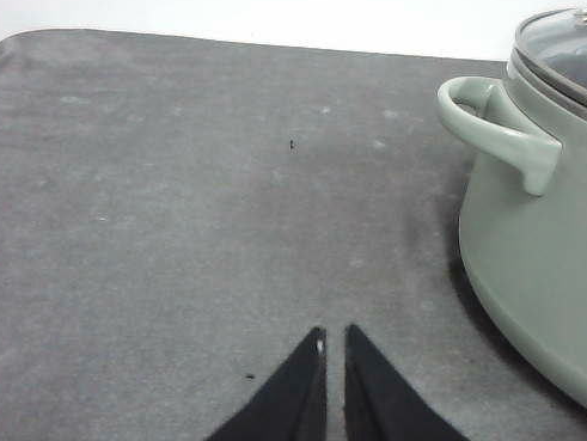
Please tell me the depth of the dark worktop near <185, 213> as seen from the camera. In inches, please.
14.9
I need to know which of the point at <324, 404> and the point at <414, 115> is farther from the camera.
point at <414, 115>
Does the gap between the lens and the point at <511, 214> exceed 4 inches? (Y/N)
Y
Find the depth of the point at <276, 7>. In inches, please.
27.3
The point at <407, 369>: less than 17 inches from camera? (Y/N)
Y
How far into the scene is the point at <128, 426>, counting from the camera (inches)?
9.6
